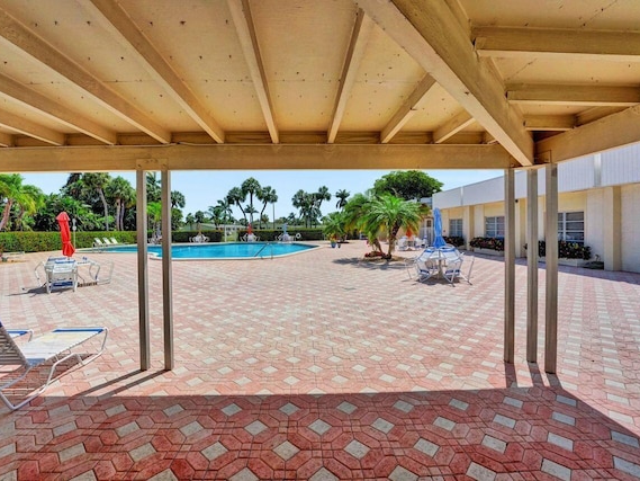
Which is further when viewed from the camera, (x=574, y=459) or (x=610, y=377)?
(x=610, y=377)

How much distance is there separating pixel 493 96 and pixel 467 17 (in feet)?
2.03

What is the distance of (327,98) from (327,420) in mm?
2948

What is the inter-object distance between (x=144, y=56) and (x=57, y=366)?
166 inches

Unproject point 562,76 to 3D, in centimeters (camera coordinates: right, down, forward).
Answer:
(186, -126, 245)

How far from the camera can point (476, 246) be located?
1958 centimetres

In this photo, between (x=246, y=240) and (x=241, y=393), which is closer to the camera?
(x=241, y=393)

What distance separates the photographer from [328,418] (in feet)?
9.56

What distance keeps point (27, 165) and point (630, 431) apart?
268 inches

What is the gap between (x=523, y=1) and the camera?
160 cm

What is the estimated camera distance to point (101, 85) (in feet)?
8.06

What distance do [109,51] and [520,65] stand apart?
9.29 feet

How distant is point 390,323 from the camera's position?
5750 millimetres

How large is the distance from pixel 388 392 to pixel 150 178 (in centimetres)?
4702

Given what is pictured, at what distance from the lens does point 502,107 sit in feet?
7.94

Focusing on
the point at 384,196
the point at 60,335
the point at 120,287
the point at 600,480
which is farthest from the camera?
the point at 384,196

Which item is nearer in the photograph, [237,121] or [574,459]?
[574,459]

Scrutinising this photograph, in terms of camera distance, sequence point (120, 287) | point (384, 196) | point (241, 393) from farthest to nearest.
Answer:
1. point (384, 196)
2. point (120, 287)
3. point (241, 393)

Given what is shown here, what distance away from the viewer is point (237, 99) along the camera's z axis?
9.46 ft

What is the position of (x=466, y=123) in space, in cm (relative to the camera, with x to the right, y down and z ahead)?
(144, -115, 312)

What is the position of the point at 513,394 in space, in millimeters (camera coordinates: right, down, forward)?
(2021, 1615, 3323)

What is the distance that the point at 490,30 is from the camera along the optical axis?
1.79m

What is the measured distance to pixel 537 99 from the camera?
8.38ft
